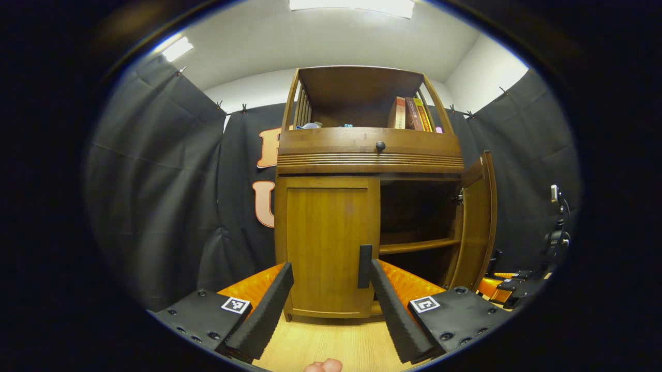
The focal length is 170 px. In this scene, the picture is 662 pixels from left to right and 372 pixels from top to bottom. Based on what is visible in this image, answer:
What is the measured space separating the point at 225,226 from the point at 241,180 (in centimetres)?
36.7

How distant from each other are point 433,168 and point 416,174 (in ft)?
0.202

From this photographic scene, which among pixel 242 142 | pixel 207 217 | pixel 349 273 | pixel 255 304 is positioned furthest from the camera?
pixel 242 142

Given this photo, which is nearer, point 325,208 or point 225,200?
point 325,208

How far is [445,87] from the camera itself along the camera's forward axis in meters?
1.380

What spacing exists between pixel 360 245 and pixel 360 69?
2.687ft

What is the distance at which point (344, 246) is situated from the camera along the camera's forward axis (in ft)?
1.324

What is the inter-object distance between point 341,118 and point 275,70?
6.151 ft

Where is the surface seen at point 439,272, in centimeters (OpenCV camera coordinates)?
(40.1, 35.1, 43.3)

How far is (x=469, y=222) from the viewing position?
1.185 feet

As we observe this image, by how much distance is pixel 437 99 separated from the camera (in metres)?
0.484

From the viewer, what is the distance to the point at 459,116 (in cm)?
102.1

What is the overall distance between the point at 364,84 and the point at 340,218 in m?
0.752

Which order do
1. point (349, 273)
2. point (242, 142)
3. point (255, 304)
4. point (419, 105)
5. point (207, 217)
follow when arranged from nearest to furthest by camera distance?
1. point (255, 304)
2. point (349, 273)
3. point (419, 105)
4. point (207, 217)
5. point (242, 142)

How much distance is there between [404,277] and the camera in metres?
0.106

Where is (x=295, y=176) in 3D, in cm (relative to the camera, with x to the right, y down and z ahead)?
(-9.5, -3.5, 44.2)

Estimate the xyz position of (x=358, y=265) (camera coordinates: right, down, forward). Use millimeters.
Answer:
(73, 234, 391)

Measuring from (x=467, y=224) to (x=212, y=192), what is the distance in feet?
4.194

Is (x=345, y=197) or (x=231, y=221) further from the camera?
(x=231, y=221)

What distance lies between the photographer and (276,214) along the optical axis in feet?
1.382

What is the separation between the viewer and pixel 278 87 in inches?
62.65

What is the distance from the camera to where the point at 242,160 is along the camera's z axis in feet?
3.368

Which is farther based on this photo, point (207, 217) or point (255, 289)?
point (207, 217)
